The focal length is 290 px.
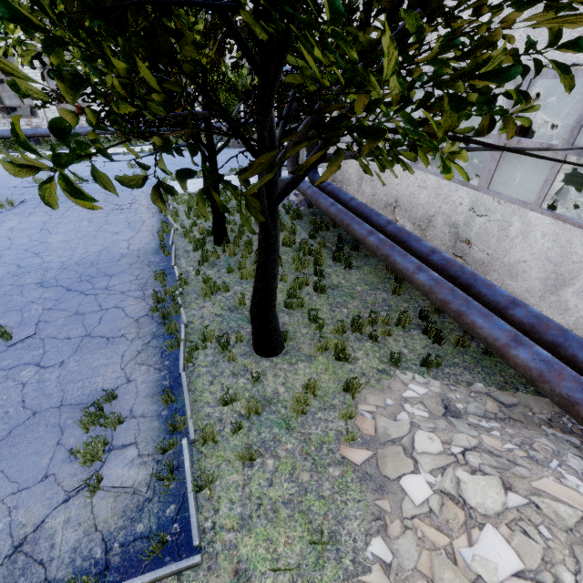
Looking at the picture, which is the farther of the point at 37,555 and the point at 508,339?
the point at 508,339

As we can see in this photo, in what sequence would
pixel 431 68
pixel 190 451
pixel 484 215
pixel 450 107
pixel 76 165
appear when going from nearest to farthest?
pixel 450 107 < pixel 190 451 < pixel 484 215 < pixel 431 68 < pixel 76 165

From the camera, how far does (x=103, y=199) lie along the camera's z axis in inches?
579

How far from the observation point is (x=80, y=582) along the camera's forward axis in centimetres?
361

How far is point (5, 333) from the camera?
6754mm

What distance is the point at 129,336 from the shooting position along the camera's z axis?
7012 mm

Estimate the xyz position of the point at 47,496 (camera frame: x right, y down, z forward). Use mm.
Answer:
(-3634, 3050, 4348)

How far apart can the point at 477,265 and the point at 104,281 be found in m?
10.8

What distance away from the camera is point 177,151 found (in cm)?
767

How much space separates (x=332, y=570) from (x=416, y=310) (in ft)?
19.3

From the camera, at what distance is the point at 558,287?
20.4 feet

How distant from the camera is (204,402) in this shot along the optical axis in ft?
18.4

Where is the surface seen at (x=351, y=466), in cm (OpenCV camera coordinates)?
(96, 282, 470)

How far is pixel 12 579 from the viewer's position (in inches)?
143

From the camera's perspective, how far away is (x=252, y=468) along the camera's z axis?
4664 mm

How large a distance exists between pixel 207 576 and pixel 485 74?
5.52 meters

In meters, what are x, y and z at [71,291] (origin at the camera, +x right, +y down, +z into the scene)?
(-6.40, -0.01, 8.48)

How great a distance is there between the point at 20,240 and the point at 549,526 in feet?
52.2

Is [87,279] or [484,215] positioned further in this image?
[87,279]

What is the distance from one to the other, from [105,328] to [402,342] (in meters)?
7.26

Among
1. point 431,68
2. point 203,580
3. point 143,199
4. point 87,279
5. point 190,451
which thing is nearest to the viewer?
point 203,580

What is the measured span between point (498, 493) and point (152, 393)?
226 inches

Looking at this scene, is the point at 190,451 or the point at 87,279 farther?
the point at 87,279
